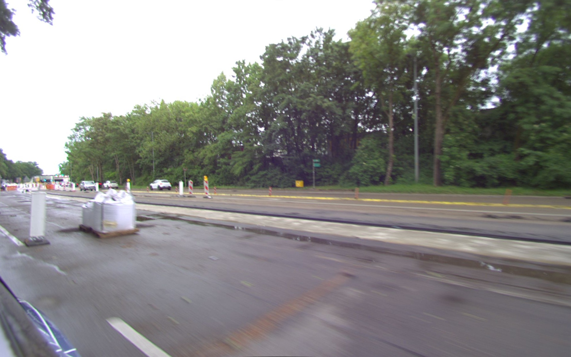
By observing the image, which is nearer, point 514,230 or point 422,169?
point 514,230

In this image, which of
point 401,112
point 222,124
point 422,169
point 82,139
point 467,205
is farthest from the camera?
point 82,139

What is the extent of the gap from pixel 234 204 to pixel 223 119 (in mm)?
29581

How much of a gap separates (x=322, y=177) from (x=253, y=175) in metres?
9.88

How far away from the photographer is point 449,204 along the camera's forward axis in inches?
538

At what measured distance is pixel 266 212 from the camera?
40.6ft

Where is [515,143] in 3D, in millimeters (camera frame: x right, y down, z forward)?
(15660, -2211, 19801)

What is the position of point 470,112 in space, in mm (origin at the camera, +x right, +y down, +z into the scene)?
(13800, -4562, 21562)

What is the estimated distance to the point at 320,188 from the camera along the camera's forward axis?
93.3 ft

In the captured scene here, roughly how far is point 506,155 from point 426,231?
16.9m

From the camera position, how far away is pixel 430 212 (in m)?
11.0

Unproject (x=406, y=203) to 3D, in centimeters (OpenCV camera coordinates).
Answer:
(620, 127, 1462)

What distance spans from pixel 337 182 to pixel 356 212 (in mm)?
17627

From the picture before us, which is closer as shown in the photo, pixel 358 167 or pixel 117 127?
pixel 358 167

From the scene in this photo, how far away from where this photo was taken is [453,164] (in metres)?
21.0

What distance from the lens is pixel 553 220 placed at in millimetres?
8433

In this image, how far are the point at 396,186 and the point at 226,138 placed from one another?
2266cm

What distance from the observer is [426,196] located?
19879 mm

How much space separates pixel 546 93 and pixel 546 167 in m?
5.04

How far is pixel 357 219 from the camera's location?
9.84m

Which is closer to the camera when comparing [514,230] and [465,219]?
[514,230]

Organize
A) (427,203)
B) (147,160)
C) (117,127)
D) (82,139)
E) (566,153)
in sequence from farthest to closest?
(82,139), (117,127), (147,160), (566,153), (427,203)

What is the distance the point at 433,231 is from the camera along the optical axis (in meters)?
7.76
